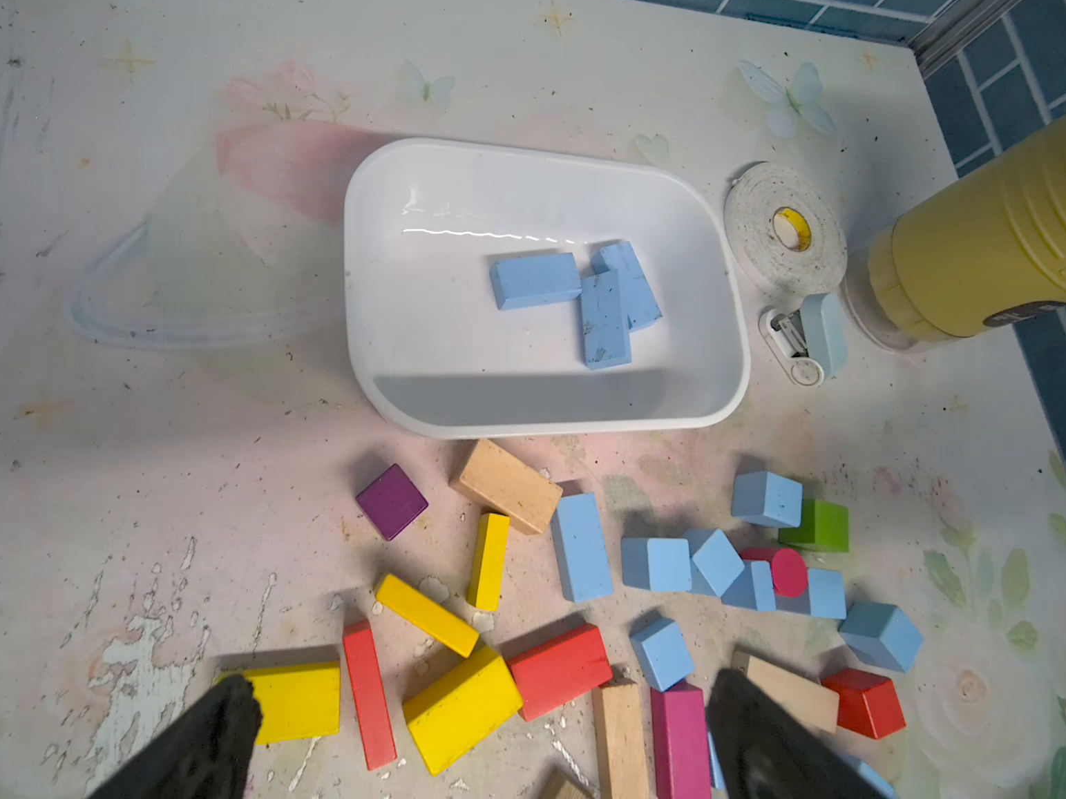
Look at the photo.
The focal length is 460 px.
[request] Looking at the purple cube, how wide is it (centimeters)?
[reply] 3.0 centimeters wide.
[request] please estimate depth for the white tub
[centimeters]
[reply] I'd estimate 32.5 centimeters.
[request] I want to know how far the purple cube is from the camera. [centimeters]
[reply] 25.4 centimeters or so.
